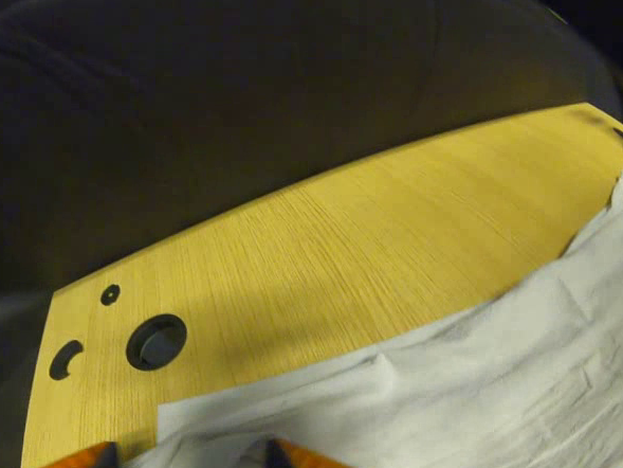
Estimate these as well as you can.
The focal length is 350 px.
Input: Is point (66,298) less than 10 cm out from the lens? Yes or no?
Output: No
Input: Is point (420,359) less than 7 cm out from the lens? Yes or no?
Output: No
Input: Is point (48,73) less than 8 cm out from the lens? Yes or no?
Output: No
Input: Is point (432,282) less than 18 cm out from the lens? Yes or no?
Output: No
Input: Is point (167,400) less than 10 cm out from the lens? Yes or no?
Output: No
